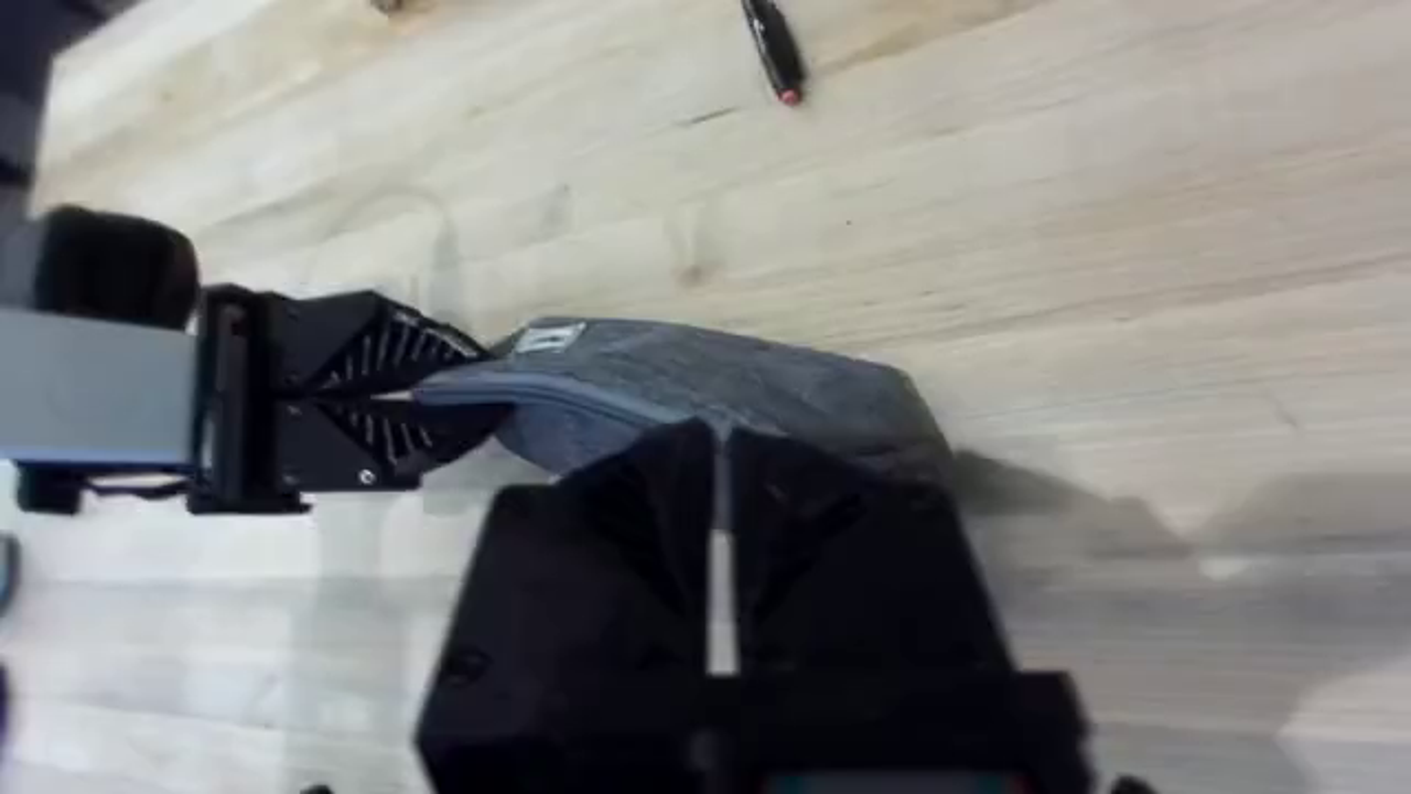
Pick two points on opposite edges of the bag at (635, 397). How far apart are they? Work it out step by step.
Actual span ≈ 21.9 cm
Edges: (413, 392), (926, 404)
Apparent span = √((926 − 413)² + (404 − 392)²) = 513 px
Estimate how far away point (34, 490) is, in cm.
36.3
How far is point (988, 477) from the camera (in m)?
0.32
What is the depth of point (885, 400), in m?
0.31
